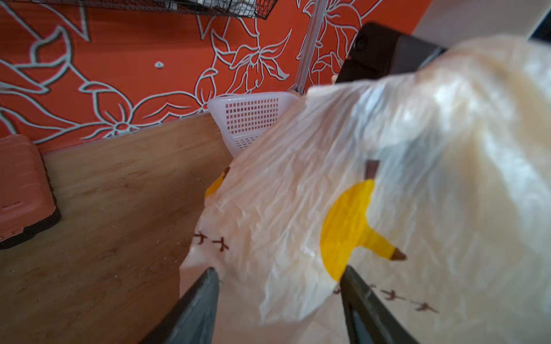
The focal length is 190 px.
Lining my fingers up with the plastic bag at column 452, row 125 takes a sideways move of 5 cm to the right.
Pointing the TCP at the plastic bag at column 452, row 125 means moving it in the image up.
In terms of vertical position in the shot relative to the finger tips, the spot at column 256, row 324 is further down.
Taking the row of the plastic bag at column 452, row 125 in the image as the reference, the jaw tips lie below it.
